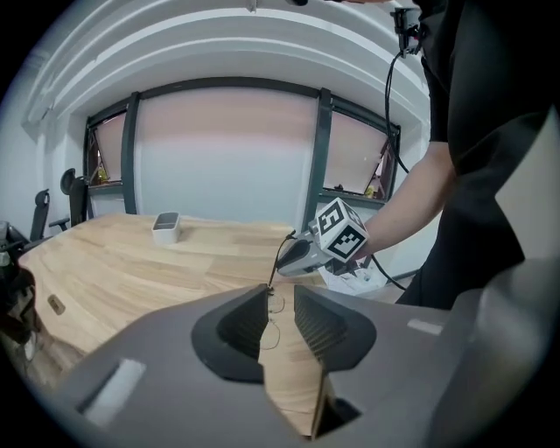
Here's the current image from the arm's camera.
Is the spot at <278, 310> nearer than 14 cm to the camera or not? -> No.
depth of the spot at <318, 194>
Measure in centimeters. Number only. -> 108.4
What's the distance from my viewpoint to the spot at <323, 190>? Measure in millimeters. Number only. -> 1121
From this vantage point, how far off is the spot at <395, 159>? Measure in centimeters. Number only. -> 105.4
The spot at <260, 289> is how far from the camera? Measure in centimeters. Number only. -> 10.2
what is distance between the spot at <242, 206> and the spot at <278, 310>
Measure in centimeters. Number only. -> 97.2
